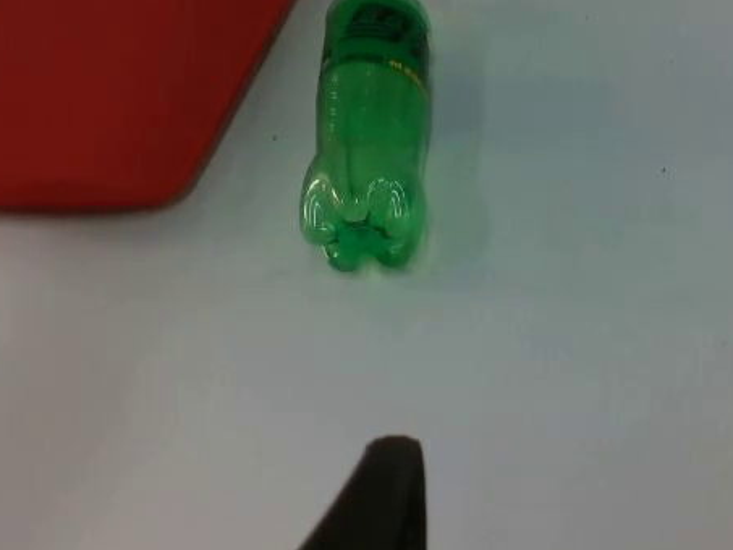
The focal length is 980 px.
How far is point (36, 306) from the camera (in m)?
0.498
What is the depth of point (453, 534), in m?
0.405
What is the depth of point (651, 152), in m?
0.537
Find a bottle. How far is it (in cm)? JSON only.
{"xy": [363, 201], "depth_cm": 46.0}
